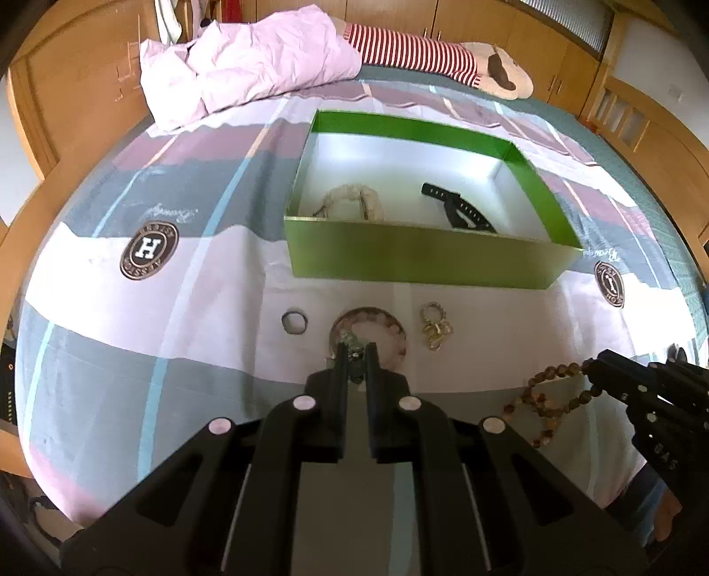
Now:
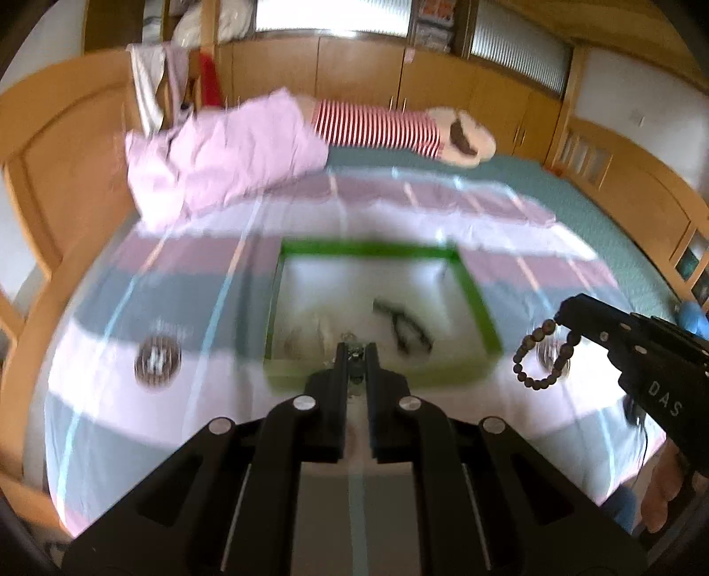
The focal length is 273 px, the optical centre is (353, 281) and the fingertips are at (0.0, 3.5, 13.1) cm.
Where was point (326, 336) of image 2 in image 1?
[370, 205]
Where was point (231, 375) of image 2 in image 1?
[239, 252]
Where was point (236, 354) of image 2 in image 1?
[248, 231]
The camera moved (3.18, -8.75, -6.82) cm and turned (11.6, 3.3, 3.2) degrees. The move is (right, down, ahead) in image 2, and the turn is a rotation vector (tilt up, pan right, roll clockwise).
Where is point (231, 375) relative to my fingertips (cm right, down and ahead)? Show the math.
Same point in image 1: (239, 252)
Lens distortion: too large to triangulate
Depth by eye ≈ 29.5 cm
Right of the camera ≈ -14.9 cm
Down from the camera ≈ 11.5 cm
Offset = (right, down, depth) - fingertips = (-14.9, 11.5, 29.5) - (0.0, 3.5, 13.1) = (-14.9, 8.0, 16.4) cm
Would the fingertips close on that exact spot? no
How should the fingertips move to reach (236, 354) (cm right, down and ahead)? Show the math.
Same point in image 1: (248, 231)
Lens distortion: too large to triangulate
Depth by eye ≈ 31.8 cm
Right of the camera ≈ -15.1 cm
Down from the camera ≈ 9.4 cm
Offset = (right, down, depth) - fingertips = (-15.1, 9.4, 31.8) - (0.0, 3.5, 13.1) = (-15.1, 5.9, 18.7) cm
Would the fingertips close on that exact spot? no
